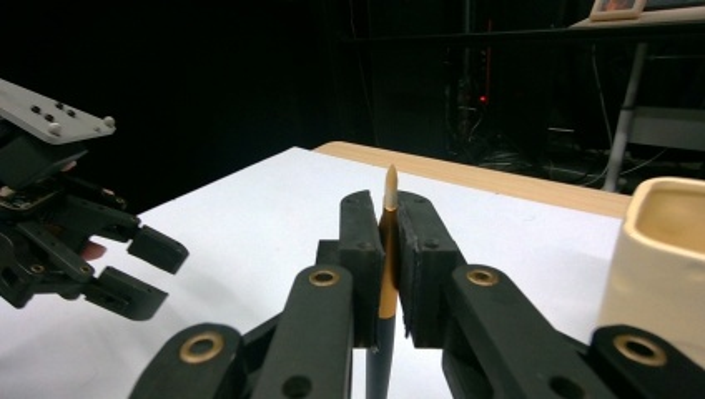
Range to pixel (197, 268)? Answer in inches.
15.5 in
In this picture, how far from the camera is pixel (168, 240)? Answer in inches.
10.8 in
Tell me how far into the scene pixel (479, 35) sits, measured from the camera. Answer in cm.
106.5 cm
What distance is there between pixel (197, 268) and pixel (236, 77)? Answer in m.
1.154 m
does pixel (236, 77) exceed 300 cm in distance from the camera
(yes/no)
No
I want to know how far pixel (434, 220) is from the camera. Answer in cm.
8.9 cm
